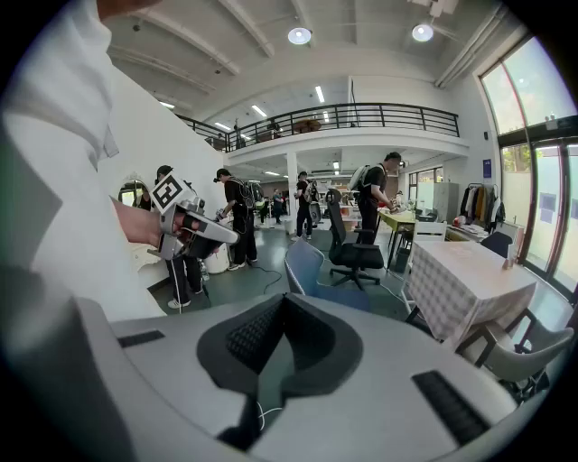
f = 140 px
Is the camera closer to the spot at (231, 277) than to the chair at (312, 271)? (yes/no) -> no
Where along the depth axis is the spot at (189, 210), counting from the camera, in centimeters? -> around 22.1 centimeters
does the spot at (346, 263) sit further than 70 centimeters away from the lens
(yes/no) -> yes
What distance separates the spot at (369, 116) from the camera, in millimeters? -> around 2879 millimeters
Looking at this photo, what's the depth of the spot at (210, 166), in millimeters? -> around 2392 millimeters
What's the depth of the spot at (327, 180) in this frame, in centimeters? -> around 382.1 centimeters
